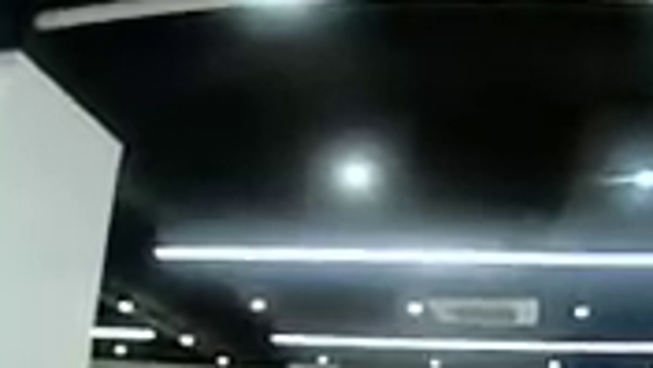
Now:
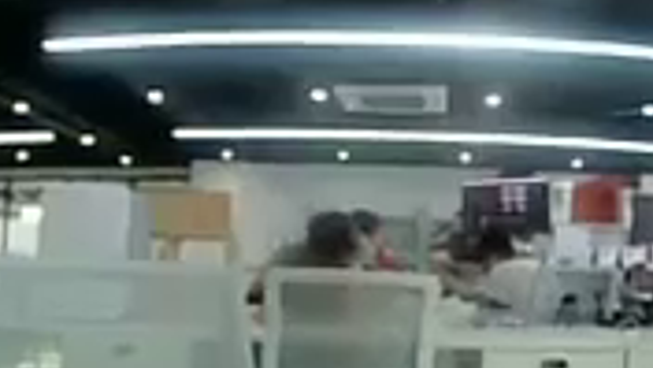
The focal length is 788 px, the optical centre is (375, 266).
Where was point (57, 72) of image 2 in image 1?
[165, 277]
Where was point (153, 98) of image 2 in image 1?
[256, 306]
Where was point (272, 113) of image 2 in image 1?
[369, 323]
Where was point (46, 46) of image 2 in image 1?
[157, 253]
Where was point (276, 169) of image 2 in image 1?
out of view
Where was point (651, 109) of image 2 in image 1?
out of view
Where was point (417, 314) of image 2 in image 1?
out of view
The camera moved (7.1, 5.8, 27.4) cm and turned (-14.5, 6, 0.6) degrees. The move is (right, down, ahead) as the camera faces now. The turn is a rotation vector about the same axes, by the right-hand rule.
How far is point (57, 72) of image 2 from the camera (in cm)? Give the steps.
Same point in image 1: (165, 277)
Lens distortion: too large to triangulate
Estimated depth ≈ 503.5 cm
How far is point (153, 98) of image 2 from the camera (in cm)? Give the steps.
Same point in image 1: (256, 306)
Lens distortion: too large to triangulate
Estimated depth ≈ 513.2 cm
